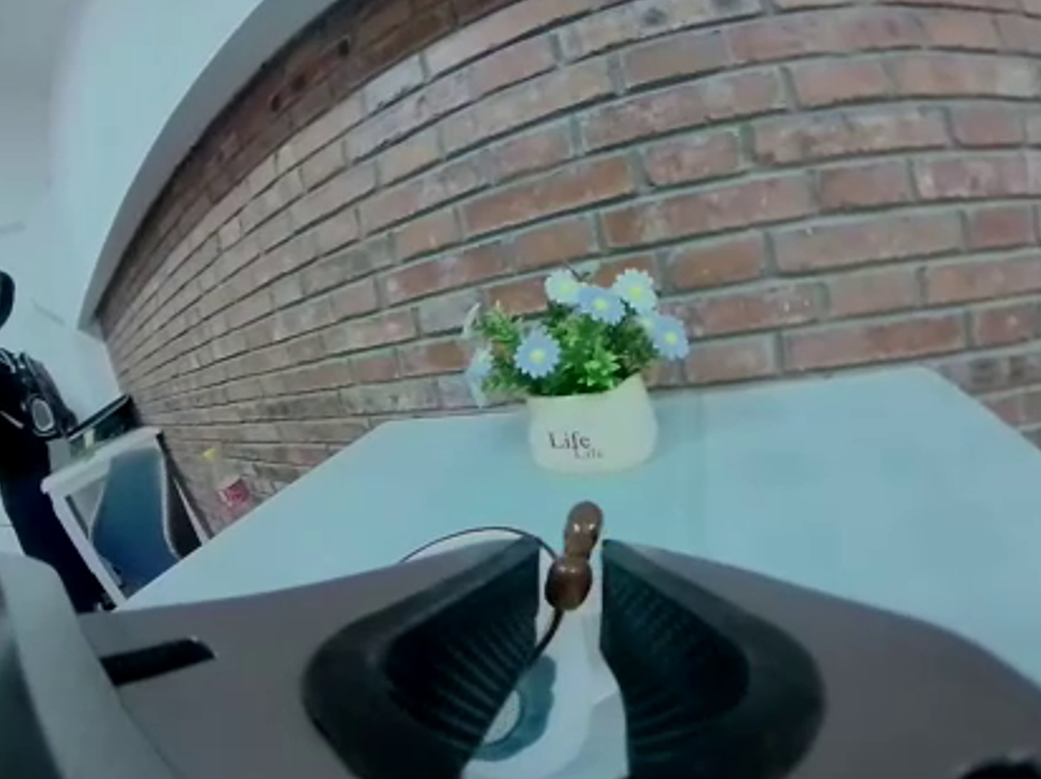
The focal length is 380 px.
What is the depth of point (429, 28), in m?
0.41
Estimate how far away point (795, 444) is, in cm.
30.9
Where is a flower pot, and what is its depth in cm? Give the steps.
Pixel: (578, 432)
Edges: (530, 442), (653, 417)
Size in the image = sqrt((653 - 530)**2 + (442 - 417)**2) = 126 px
True size ~ 11.6 cm
Depth = focal length * true size / size in the image = 380 * 11.6 / 126 = 35.0 cm
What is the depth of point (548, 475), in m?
0.36
